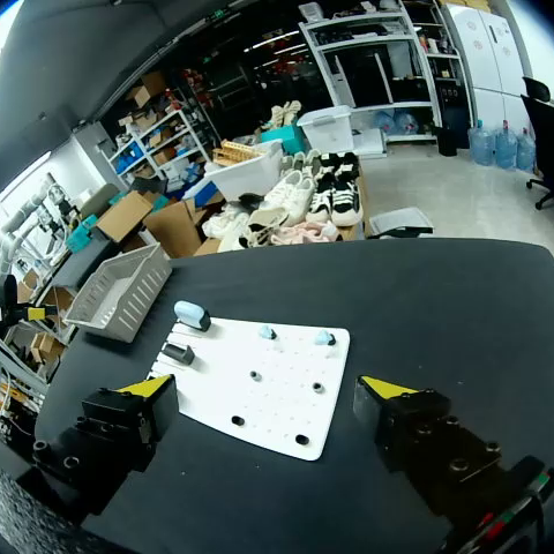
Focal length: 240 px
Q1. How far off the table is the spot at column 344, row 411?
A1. About 0 mm.

